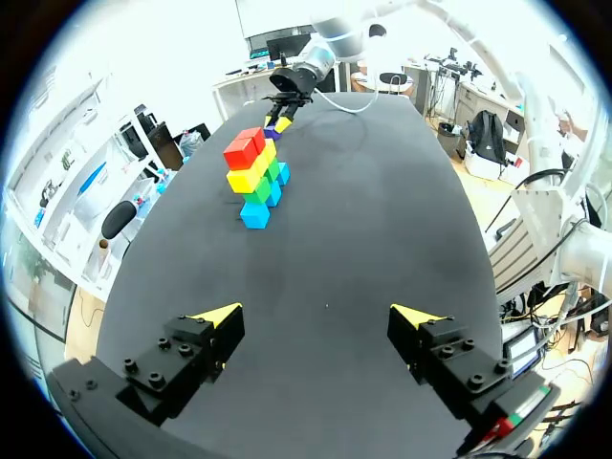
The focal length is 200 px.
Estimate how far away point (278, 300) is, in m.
0.227
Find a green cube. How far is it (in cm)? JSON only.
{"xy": [262, 191], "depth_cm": 27.1}
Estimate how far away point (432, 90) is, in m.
1.760
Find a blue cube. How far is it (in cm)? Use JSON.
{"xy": [253, 214], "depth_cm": 27.1}
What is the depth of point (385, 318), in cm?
19.9
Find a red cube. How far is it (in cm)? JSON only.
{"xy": [241, 152], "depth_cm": 21.6}
